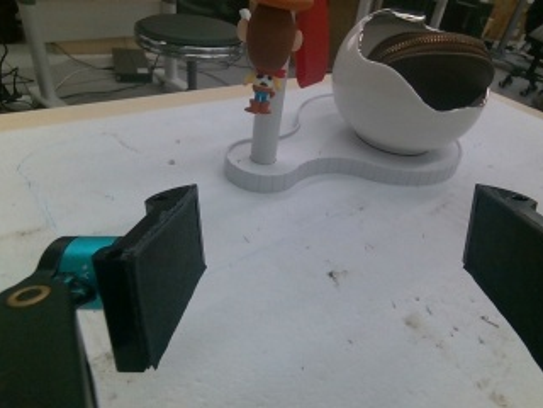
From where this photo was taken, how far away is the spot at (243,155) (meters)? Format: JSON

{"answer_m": 0.290}

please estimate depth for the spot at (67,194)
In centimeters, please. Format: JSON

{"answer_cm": 24.6}

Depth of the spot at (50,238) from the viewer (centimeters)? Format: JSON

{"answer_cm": 21.4}

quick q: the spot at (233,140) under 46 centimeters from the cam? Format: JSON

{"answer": true}

